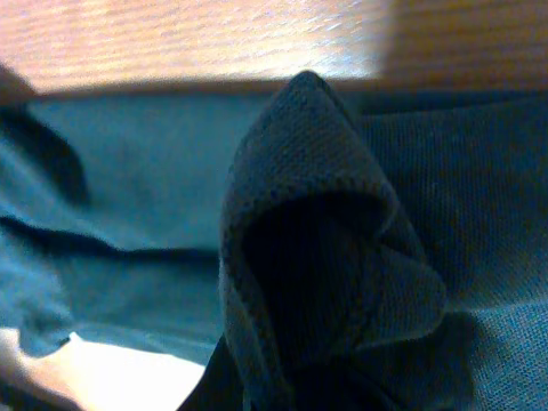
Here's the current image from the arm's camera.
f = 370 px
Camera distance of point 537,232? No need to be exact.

That's 11 cm.

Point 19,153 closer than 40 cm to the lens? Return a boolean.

True

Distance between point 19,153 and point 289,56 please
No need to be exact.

approx 15 cm

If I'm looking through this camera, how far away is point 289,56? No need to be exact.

It's roughly 14 cm from the lens.

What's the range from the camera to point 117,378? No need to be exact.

30 cm from the camera.

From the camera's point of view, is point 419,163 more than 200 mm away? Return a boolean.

False

